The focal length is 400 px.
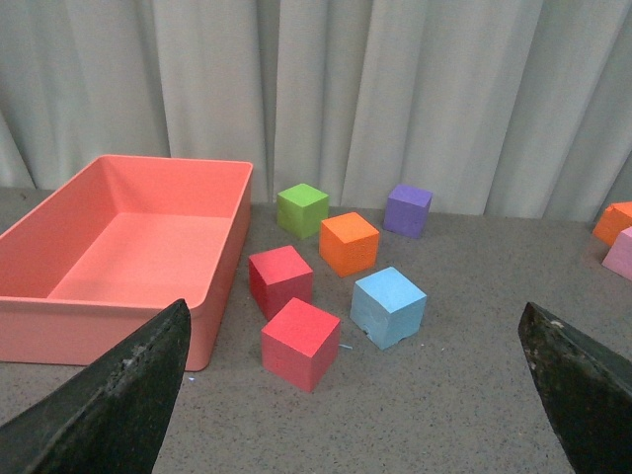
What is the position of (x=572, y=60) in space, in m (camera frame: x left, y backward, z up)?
(-0.385, -0.586, 0.273)

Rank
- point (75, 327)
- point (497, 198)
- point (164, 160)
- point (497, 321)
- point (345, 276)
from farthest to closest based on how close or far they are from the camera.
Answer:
point (497, 198), point (164, 160), point (345, 276), point (497, 321), point (75, 327)

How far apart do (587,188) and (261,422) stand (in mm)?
698

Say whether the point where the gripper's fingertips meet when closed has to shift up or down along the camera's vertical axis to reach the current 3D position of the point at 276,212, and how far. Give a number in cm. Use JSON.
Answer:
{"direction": "up", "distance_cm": 6.8}

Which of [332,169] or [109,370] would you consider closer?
[109,370]

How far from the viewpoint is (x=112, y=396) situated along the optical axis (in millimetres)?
67

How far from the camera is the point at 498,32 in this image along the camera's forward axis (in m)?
0.56

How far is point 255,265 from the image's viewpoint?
0.47m

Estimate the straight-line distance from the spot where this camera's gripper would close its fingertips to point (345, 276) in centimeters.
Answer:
45.9

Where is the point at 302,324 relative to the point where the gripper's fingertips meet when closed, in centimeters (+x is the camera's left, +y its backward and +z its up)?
(2.3, -29.4, -6.3)

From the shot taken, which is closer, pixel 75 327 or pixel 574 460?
pixel 574 460

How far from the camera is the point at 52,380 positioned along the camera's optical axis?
0.39 metres

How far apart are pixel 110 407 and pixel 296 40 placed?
0.58m

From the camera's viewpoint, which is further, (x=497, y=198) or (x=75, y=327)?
(x=497, y=198)

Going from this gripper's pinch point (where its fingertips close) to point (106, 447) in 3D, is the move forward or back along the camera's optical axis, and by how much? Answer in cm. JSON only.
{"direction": "back", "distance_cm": 3.5}

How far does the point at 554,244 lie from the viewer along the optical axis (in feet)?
2.19

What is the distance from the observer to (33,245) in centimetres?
46.1

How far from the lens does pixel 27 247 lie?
45.2 centimetres

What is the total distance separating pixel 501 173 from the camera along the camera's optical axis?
702 millimetres

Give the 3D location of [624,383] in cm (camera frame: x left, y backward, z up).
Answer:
(-5.5, -7.0, -2.5)

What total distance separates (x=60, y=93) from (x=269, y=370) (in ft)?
1.90

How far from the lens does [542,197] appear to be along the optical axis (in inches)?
27.53

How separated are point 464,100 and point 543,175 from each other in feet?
0.67

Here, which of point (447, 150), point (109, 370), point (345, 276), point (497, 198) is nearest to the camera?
point (109, 370)

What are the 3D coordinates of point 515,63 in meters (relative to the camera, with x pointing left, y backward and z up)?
(-0.301, -0.586, 0.269)

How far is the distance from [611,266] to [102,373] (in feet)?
2.42

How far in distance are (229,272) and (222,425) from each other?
18.4cm
